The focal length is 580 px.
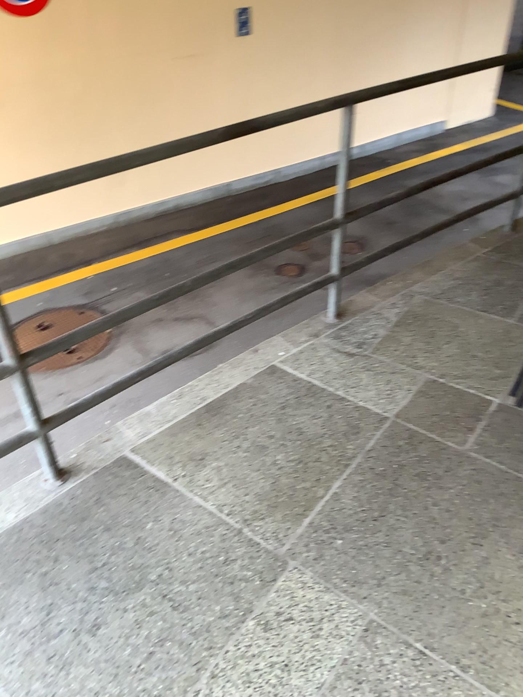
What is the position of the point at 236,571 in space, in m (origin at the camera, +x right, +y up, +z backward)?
(-0.06, -0.63, -1.58)

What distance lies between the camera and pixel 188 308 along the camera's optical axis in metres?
4.30

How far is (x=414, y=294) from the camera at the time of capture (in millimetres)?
2738

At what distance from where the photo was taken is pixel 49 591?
5.09 ft

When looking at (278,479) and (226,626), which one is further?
(278,479)

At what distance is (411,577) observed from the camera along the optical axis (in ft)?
5.09

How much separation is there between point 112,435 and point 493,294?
1827 mm

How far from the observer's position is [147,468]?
1.89 metres

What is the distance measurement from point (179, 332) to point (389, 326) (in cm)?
186

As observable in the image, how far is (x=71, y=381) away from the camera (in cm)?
360

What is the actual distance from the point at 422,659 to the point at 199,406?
111 centimetres

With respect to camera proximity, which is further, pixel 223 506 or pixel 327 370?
pixel 327 370

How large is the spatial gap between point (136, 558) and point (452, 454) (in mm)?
1048

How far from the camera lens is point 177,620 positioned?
1.47 meters

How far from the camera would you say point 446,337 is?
2430 millimetres

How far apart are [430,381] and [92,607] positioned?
140 cm

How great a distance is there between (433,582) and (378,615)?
0.18 meters

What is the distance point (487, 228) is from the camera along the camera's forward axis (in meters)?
3.04

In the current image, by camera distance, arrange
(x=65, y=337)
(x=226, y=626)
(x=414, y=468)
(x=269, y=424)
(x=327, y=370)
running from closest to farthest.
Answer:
1. (x=226, y=626)
2. (x=65, y=337)
3. (x=414, y=468)
4. (x=269, y=424)
5. (x=327, y=370)

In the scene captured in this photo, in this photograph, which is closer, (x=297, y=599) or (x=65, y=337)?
(x=297, y=599)

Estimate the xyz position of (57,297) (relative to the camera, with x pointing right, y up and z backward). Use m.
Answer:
(-1.51, 0.33, -4.29)

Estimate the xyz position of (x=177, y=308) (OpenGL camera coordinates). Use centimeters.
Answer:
(-63, 25, -436)

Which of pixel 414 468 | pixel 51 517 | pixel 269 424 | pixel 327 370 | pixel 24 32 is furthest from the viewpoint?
pixel 24 32
